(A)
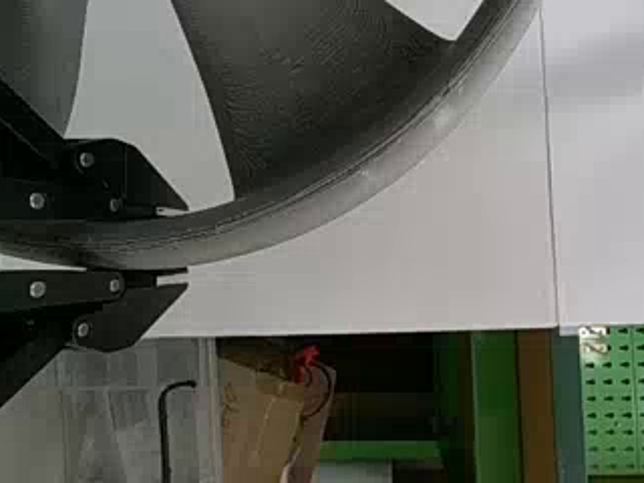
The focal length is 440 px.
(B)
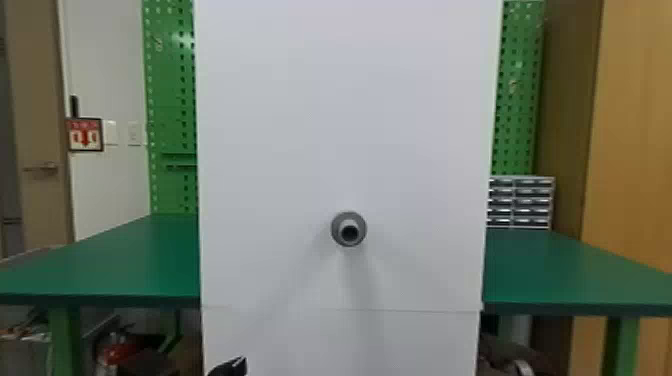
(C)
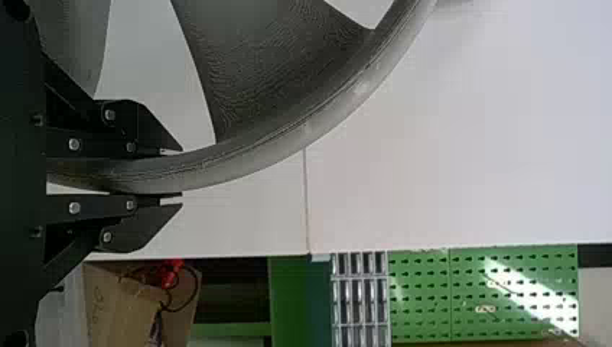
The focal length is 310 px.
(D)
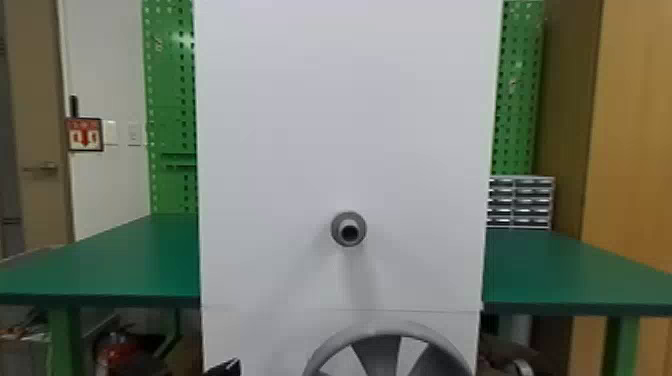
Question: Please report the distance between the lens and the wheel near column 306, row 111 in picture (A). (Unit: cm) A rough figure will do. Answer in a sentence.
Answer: The range from the camera to the wheel near column 306, row 111 in picture (A) is 14 centimeters.

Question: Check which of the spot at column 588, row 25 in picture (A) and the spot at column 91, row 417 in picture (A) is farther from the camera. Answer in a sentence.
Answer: For the spot at column 588, row 25 in picture (A) versus the spot at column 91, row 417 in picture (A), the deeper object is the spot at column 91, row 417 in picture (A).

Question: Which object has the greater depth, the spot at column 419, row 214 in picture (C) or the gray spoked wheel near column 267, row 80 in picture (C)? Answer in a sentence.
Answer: Between the spot at column 419, row 214 in picture (C) and the gray spoked wheel near column 267, row 80 in picture (C), the more distant from the lens is the spot at column 419, row 214 in picture (C).

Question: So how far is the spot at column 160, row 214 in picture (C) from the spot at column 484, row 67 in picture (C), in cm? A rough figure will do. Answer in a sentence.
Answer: Going straight from the spot at column 160, row 214 in picture (C) to the spot at column 484, row 67 in picture (C) covers 35 centimeters.

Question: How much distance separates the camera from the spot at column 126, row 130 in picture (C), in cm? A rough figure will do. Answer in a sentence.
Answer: The camera is separated from the spot at column 126, row 130 in picture (C) by 12 centimeters.

